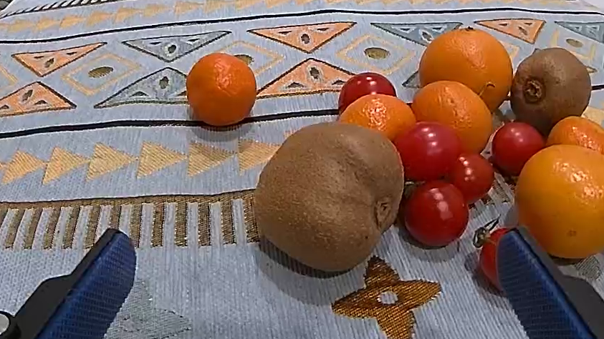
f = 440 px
- To put the large orange at [572, 201] at the image centre by turning the camera, should the camera turn left or right?
- Right
- Suppose another picture is butted against this photo's right edge. Is the large orange at [572, 201] nearer that shared border than the opposite edge?
- Yes
- Which is nearer to bumping into the top border of the picture: the small orange fruit at [218, 85] or the large orange at [572, 201]?
- The small orange fruit
